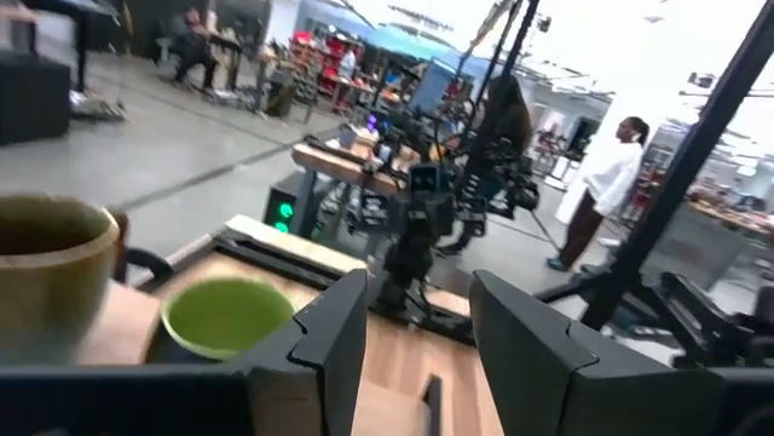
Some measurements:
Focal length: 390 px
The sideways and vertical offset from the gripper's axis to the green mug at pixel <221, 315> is 0.134 m left and 0.107 m down.
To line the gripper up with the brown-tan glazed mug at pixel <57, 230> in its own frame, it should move 0.265 m left and 0.052 m down.
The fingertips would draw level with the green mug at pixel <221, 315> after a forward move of 0.149 m.
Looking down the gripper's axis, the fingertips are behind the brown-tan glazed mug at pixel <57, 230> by 0.179 m.
